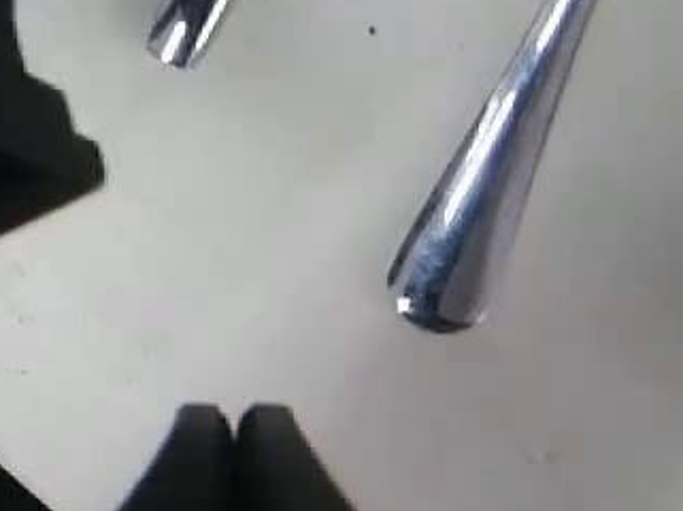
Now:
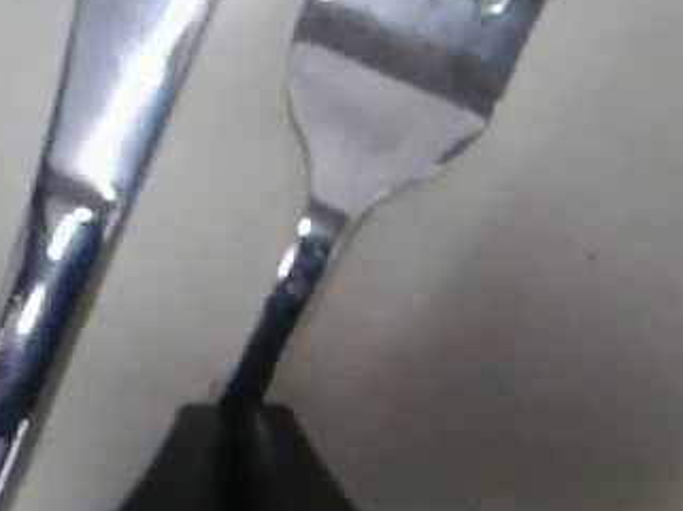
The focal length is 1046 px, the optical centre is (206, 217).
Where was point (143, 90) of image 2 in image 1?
out of view
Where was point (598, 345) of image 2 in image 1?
out of view
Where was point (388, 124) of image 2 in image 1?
out of view
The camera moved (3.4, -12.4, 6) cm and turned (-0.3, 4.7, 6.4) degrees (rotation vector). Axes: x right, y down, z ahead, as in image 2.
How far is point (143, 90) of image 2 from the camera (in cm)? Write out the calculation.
In image 1: out of view, so can't triangulate
Depth by eye: about 12.7 cm
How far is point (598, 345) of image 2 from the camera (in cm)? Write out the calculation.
In image 1: out of view, so can't triangulate
Depth by eye: about 12.3 cm
